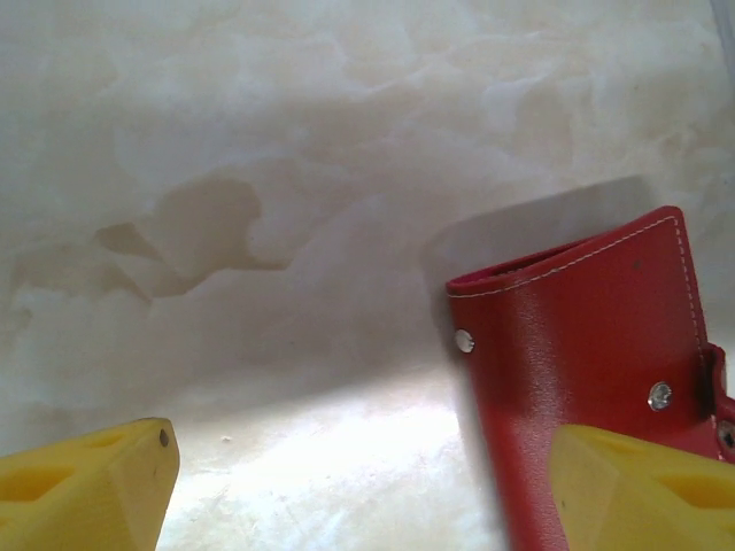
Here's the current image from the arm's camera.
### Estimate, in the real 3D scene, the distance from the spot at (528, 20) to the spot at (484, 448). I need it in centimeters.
13.0cm

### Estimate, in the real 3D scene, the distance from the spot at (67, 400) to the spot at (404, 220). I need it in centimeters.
9.8cm

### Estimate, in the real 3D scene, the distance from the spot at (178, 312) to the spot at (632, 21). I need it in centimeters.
16.1cm

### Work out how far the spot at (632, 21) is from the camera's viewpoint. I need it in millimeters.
140mm

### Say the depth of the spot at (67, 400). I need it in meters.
0.110m

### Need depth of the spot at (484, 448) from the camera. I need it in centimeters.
14.1cm

